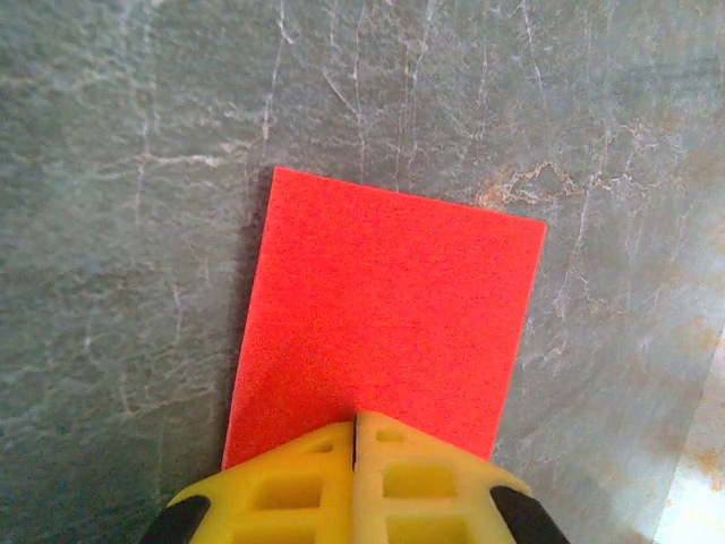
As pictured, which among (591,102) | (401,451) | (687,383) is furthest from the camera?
(687,383)

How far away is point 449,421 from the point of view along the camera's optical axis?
0.111 m

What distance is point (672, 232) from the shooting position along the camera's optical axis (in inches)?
9.50

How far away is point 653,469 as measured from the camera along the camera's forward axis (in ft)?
1.275

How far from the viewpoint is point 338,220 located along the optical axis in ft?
0.252

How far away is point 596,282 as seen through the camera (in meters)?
0.175

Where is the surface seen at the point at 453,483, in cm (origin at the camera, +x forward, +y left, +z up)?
(6.7, -1.5, -3.2)

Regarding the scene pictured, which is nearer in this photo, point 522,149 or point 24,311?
point 24,311

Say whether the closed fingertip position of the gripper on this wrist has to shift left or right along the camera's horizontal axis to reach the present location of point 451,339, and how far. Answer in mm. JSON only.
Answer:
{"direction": "right", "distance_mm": 21}

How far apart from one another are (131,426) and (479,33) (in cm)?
9.6

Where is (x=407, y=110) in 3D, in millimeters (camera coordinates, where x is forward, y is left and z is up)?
(83, -9, 30)

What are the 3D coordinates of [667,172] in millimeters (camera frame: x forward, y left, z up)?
(208, -146, 47)

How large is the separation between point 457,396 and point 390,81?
0.074 metres

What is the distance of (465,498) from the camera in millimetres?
61

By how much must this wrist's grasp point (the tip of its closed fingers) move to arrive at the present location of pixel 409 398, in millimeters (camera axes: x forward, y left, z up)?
(6, -11, 7)

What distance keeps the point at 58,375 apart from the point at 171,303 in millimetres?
15

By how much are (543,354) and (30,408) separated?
0.479 feet

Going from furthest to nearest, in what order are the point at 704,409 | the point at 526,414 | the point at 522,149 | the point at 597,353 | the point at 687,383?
1. the point at 704,409
2. the point at 687,383
3. the point at 597,353
4. the point at 526,414
5. the point at 522,149

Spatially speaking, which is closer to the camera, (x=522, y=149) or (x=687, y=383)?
(x=522, y=149)

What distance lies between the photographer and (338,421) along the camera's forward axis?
0.290ft

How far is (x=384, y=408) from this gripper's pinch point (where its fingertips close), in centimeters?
0.8

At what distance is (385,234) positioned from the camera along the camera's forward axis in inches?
3.32

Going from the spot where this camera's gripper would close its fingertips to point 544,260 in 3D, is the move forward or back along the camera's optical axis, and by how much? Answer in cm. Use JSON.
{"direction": "forward", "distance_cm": 4.4}

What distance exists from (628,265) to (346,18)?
184 millimetres

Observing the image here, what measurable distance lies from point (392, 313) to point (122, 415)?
0.051m

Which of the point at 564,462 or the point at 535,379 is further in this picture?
the point at 564,462

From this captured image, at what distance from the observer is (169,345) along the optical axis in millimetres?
62
